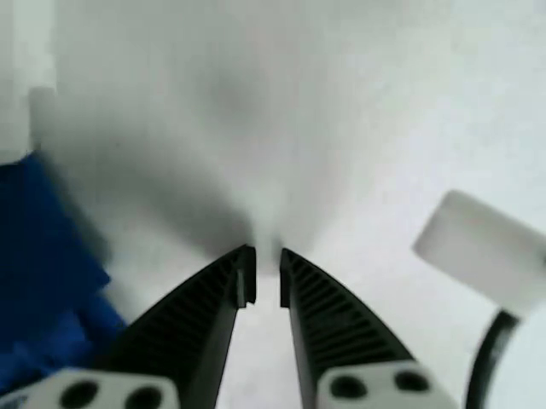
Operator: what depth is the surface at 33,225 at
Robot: 11.3 cm.
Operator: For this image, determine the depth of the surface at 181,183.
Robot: 12.6 cm.
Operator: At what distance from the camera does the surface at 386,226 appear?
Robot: 13.7 cm.
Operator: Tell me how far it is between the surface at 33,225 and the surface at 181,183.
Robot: 4.4 cm.
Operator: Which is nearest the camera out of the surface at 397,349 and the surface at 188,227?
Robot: The surface at 397,349.
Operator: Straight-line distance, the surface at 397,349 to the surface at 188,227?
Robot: 7.7 cm.
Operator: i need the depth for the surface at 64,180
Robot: 12.1 cm.
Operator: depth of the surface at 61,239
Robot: 11.7 cm.
